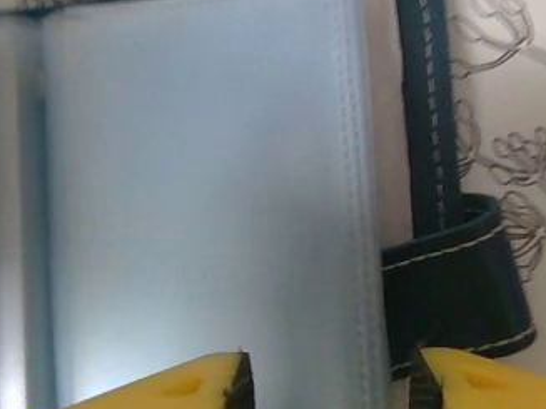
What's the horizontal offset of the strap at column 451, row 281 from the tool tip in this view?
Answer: Right: 1.8 cm
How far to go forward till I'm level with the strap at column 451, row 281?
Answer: 1.1 cm
